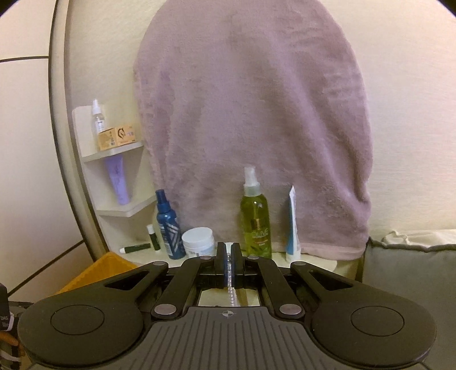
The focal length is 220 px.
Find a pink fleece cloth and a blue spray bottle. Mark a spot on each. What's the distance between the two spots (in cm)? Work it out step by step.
Pink fleece cloth: at (239, 84), depth ≈ 31.9 cm
Blue spray bottle: at (167, 217), depth ≈ 41.8 cm
Gap in the image plane ≈ 26.8 cm
Depth gap = 41.8 − 31.9 = 9.9 cm
Straight-line distance = √(gap in the image plane² + depth gap²) = √(26.8² + 9.9²) = 28.6 cm
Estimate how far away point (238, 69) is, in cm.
31.0
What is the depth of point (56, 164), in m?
0.503
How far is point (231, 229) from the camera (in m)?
0.425
